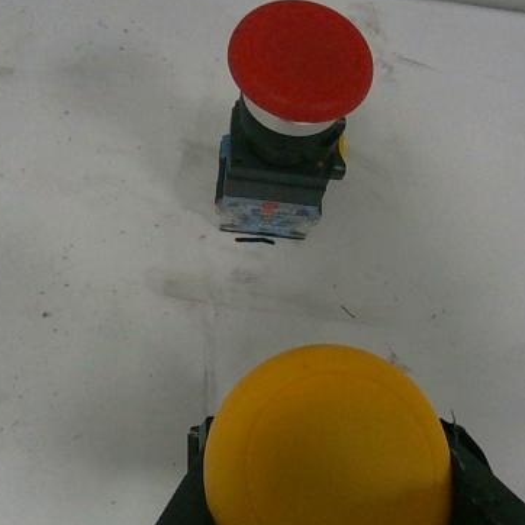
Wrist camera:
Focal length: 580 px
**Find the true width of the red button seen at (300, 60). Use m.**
0.038 metres

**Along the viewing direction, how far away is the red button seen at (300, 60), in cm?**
15.2 centimetres

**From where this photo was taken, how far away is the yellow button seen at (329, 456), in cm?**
8.2 centimetres

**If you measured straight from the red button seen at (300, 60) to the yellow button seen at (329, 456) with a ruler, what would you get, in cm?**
11.2 centimetres

